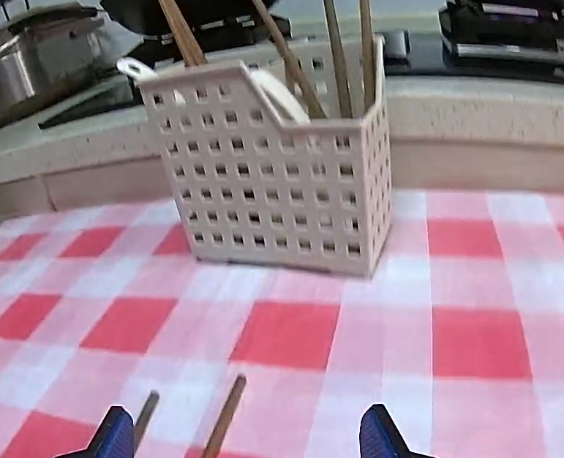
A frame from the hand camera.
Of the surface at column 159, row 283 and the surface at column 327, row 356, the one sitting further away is the surface at column 159, row 283.
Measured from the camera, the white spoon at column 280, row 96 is 261 mm away.
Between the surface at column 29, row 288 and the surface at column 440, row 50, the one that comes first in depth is the surface at column 29, row 288.
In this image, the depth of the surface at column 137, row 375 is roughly 244 mm.
